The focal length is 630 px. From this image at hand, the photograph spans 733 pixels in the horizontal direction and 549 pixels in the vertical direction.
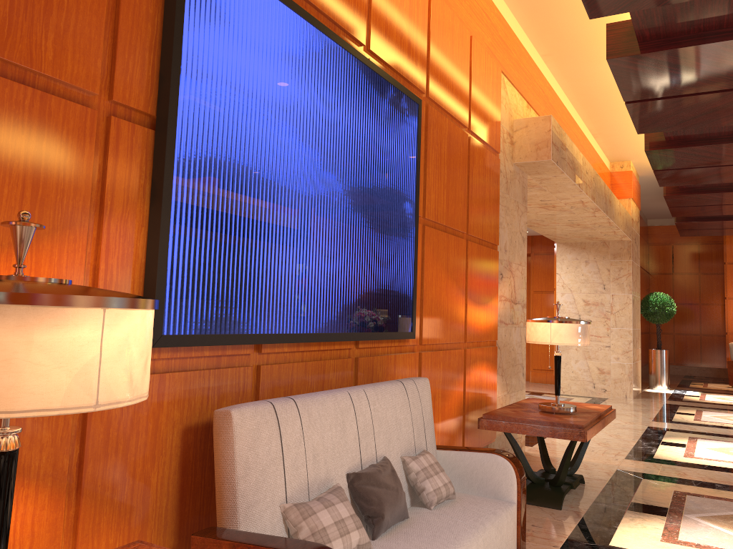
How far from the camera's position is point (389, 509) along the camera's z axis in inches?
99.7

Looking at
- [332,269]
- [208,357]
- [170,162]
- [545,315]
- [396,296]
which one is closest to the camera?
[170,162]

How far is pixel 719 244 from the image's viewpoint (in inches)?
652

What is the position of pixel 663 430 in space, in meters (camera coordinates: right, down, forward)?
(3.59, 2.20, 7.67)

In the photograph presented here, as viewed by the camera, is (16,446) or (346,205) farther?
(346,205)

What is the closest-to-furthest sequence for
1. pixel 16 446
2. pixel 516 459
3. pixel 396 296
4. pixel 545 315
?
pixel 16 446 < pixel 516 459 < pixel 396 296 < pixel 545 315

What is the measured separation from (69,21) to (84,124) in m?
0.29

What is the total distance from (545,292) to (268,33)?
11.4m

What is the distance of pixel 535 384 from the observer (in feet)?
41.6

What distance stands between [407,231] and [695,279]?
51.1ft

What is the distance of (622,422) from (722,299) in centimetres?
1017

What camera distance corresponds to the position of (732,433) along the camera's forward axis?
764 centimetres

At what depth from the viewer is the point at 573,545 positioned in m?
3.59

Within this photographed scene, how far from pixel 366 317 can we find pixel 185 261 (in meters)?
1.29

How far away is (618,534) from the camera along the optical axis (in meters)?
3.81

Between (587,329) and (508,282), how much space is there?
4.29 ft

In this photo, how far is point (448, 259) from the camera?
4369 mm

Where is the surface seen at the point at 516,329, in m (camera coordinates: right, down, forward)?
(1.41, 0.76, 5.97)

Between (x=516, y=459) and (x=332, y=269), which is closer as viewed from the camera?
(x=332, y=269)

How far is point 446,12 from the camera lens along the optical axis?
4.43 metres

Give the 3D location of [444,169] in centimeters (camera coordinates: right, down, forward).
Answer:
(53, -55, 433)

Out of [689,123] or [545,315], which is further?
[545,315]

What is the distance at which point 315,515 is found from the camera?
2151 mm
